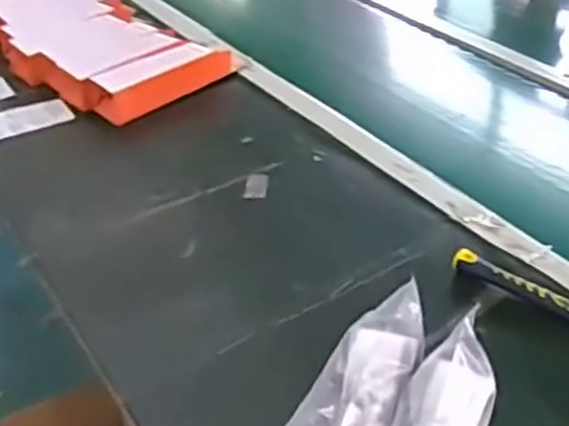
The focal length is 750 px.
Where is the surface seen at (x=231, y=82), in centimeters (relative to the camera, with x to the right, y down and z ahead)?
(-7.8, -19.4, 111.4)

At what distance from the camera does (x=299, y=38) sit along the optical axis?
241.0cm

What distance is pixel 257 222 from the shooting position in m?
0.869

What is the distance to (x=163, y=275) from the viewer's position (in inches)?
31.76

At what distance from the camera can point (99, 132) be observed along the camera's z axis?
3.410 ft

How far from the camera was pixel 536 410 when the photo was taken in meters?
0.639

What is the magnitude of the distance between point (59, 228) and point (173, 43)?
42.6 cm

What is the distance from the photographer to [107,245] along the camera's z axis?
0.834 metres

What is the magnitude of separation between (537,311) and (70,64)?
0.746 m

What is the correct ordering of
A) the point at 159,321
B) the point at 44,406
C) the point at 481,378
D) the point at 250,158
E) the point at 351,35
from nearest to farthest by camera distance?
1. the point at 481,378
2. the point at 159,321
3. the point at 44,406
4. the point at 250,158
5. the point at 351,35

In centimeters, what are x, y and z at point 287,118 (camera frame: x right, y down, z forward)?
(0.4, -13.5, 106.1)

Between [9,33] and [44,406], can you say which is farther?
[9,33]

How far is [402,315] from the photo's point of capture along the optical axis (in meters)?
0.607

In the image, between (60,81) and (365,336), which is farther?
(60,81)

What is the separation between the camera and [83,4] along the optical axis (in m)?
1.294

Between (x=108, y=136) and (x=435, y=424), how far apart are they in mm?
648

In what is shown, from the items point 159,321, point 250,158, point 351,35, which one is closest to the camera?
point 159,321

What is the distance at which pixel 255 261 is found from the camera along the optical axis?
32.23 inches

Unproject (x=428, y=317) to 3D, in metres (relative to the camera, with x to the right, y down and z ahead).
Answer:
(0.148, 0.106, 0.769)

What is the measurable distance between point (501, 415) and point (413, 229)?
0.244 metres

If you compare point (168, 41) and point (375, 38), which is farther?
point (375, 38)

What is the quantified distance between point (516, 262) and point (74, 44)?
2.463 feet

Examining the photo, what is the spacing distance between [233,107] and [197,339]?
43.0 cm
